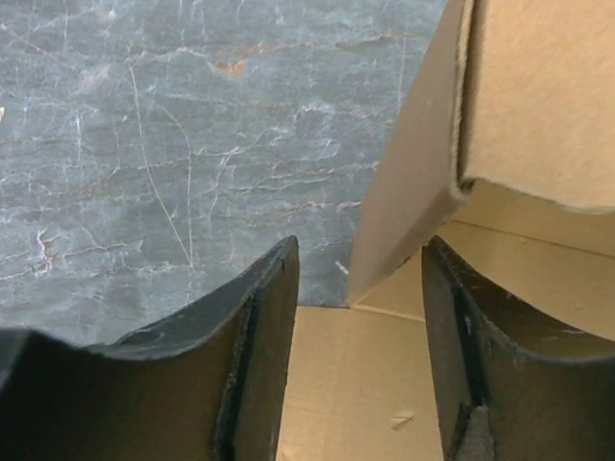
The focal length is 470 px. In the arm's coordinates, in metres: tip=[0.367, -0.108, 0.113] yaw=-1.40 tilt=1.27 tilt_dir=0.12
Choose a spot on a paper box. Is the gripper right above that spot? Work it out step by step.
Paper box: pixel (565, 145)
Spot straight below the gripper: (330, 304)
Error right in the picture ≈ 0.029 m
Error up in the picture ≈ 0.001 m
Picture right, in the arm's axes = (cos(yaw), sin(yaw)) = (cos(-1.40), sin(-1.40)) = (0.170, -0.985)
Picture up, in the arm's axes = (-sin(yaw), cos(yaw)) = (0.985, 0.170)
Move = error right × picture right + error up × picture up = 0.029 × (0.170, -0.985) + 0.001 × (0.985, 0.170) = (0.006, -0.028) m
Goal = tip + move = (0.367, -0.108) + (0.006, -0.028) = (0.373, -0.136) m
Length of the move = √(0.006² + (-0.028)²) = 0.029 m
Lined up (within 0.02 m)? 0.029 ≥ 0.02, so no
